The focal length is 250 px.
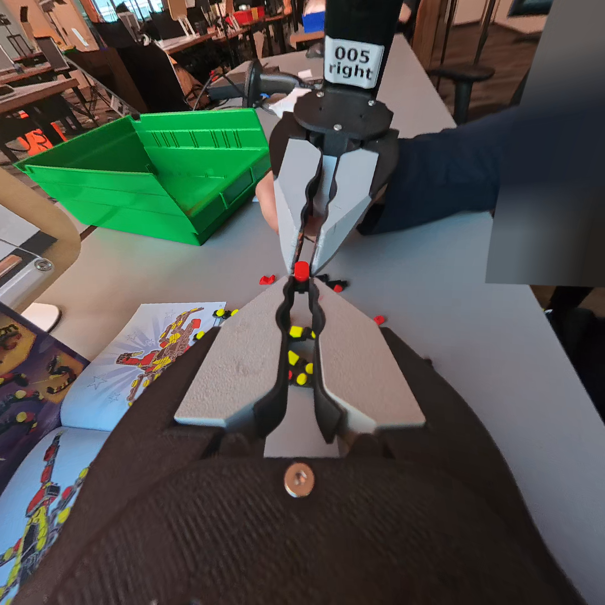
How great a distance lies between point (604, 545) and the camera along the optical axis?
127 millimetres

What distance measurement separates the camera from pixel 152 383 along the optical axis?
7.3 cm

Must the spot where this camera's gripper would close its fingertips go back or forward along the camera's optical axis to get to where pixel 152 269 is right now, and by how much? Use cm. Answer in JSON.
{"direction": "forward", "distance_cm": 17.4}

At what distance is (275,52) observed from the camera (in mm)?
4828

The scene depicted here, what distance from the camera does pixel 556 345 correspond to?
19.5 centimetres

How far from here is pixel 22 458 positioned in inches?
7.05

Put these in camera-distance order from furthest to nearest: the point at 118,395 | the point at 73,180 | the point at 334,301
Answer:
the point at 73,180, the point at 118,395, the point at 334,301

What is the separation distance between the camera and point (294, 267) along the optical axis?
0.486 feet

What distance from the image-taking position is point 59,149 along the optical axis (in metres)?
0.391

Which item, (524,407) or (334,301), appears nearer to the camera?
(334,301)

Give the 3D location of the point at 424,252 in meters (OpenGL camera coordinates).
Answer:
(0.134, 0.054, -0.279)

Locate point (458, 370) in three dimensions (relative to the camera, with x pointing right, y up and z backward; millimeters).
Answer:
(118, -52, -193)

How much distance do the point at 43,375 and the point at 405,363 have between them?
0.253 metres

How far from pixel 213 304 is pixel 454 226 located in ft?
0.957

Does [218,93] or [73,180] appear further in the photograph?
[218,93]

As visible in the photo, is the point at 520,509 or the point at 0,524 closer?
the point at 520,509

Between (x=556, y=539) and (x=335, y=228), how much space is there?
20.1 centimetres

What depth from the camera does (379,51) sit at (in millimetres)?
167

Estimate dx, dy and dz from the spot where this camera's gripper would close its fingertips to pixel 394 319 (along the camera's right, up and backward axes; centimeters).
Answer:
(8.3, -3.0, -7.8)

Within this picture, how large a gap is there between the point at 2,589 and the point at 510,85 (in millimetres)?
4016

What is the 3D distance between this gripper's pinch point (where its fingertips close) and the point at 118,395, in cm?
18.1

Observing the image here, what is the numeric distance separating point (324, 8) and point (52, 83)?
1880 mm

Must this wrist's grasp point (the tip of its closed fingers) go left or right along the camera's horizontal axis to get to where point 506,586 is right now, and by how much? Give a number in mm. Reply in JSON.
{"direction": "right", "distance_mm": 31}

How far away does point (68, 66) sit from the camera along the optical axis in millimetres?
3423

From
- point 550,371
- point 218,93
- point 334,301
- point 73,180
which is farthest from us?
point 218,93

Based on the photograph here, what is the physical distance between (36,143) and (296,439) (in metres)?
2.238

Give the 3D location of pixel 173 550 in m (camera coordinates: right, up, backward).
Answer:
(-0.021, -0.040, -0.041)
